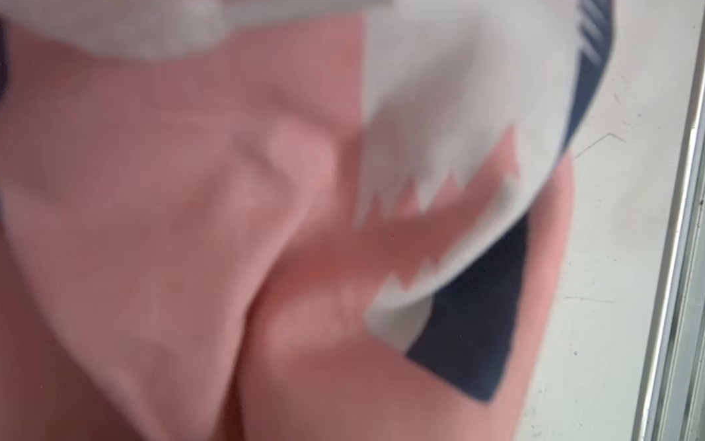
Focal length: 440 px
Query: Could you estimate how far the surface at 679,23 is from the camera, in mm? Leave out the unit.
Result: 178
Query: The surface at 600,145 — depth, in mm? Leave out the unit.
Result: 166
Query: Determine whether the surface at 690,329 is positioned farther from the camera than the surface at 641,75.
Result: Yes.
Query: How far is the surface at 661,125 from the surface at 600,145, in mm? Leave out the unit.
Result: 42
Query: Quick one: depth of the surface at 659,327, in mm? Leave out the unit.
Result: 209
